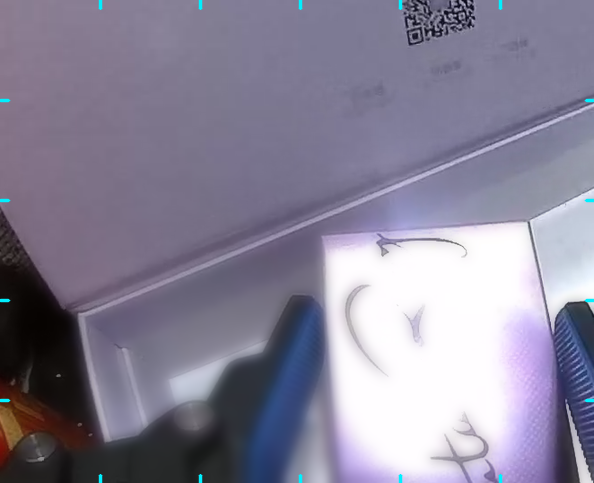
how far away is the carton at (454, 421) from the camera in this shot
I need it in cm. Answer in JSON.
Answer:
{"result_cm": 10.7}
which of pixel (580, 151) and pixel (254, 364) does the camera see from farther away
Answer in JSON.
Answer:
{"result": "pixel (580, 151)"}
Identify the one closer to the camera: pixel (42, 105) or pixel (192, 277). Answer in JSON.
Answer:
{"result": "pixel (42, 105)"}
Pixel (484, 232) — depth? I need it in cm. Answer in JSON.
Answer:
{"result_cm": 11.8}
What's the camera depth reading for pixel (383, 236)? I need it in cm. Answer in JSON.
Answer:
{"result_cm": 11.9}
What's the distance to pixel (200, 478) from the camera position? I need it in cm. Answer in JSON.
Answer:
{"result_cm": 7.7}
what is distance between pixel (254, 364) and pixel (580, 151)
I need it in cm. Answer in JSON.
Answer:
{"result_cm": 12.9}
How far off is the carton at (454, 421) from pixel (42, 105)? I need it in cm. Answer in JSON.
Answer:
{"result_cm": 10.8}
